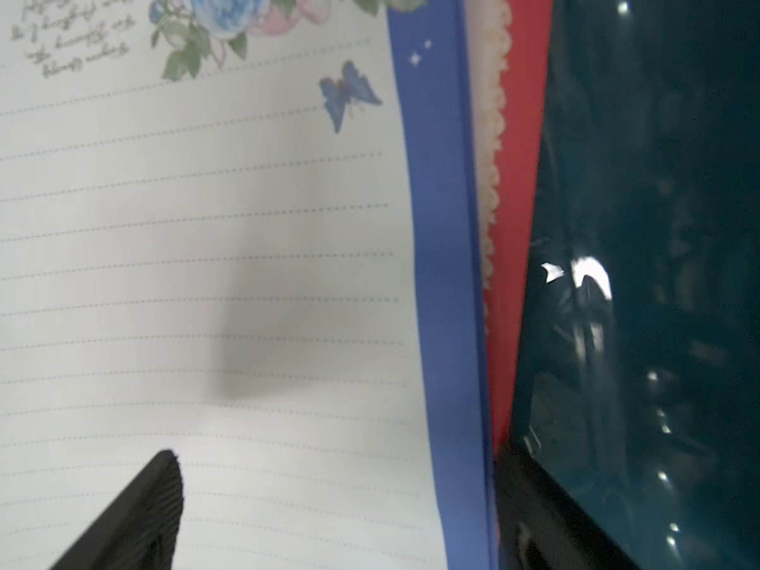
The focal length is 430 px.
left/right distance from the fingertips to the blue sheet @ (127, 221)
5 centimetres left
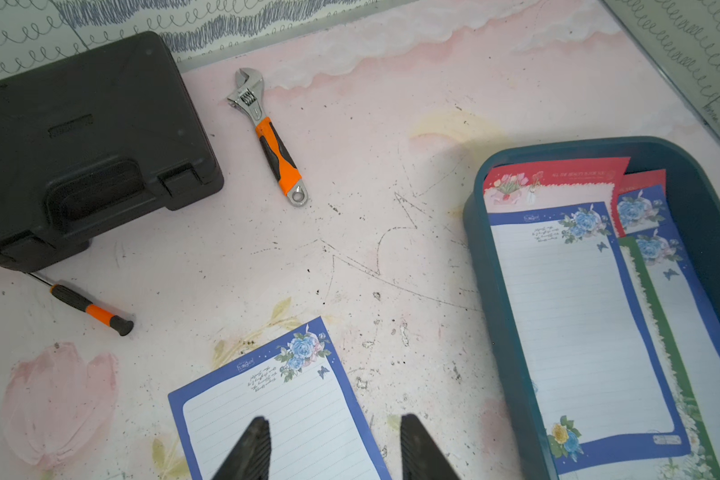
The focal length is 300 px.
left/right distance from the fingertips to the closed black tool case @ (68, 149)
27 centimetres left
